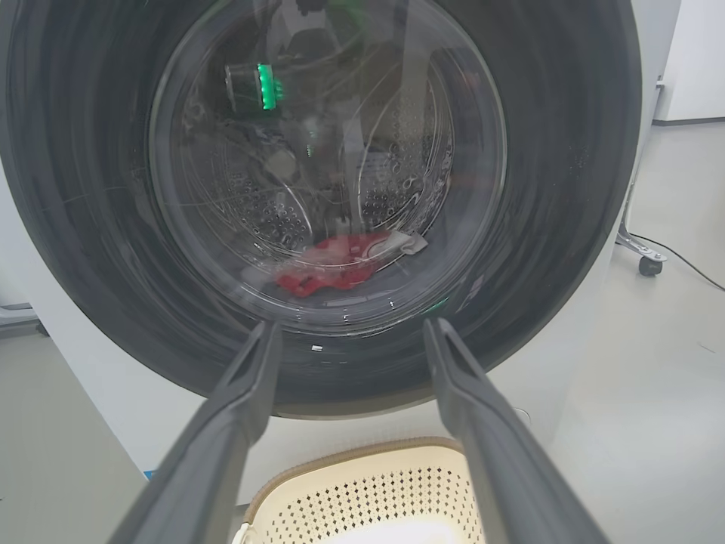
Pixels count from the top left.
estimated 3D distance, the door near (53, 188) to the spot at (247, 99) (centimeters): 15.3
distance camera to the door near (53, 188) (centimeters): 23.6
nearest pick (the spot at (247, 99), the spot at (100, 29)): spot at (100, 29)
